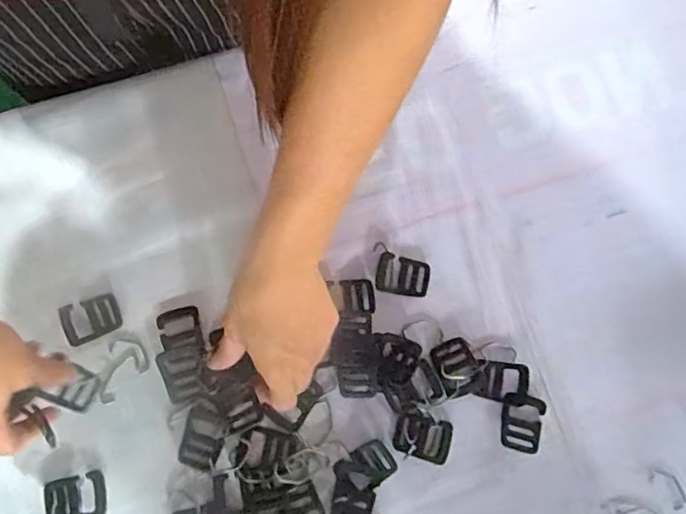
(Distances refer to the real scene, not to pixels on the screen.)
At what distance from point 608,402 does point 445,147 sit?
0.244 meters

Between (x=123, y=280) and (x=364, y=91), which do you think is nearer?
(x=364, y=91)

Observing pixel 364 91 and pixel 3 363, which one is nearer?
pixel 364 91

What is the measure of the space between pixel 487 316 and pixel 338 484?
0.175 metres

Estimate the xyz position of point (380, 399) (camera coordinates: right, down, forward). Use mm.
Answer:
(29, 110, 447)

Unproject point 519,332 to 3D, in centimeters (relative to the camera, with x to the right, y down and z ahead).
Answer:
(14.1, 6.0, 46.6)

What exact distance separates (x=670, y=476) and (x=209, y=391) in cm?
35.6

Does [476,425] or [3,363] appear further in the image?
[476,425]

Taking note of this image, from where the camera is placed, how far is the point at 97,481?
422mm

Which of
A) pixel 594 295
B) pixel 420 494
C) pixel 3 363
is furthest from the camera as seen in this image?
pixel 594 295

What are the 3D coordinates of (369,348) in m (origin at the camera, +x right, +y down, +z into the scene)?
(0.021, 0.072, 0.453)

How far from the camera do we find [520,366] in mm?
454

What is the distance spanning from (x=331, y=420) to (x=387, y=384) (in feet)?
0.168

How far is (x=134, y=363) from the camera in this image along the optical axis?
442 millimetres

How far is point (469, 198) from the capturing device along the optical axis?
1.610ft

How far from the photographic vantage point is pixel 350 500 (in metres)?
0.426

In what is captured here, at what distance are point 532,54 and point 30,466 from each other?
53.3 cm

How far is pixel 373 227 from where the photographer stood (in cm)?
47.5

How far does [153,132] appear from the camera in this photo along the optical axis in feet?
1.568

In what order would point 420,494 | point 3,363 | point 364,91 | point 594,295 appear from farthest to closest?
point 594,295
point 420,494
point 3,363
point 364,91

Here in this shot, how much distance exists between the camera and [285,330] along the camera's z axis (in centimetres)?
37.2

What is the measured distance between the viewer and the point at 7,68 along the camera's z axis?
0.474m

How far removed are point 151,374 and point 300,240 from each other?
18.2cm
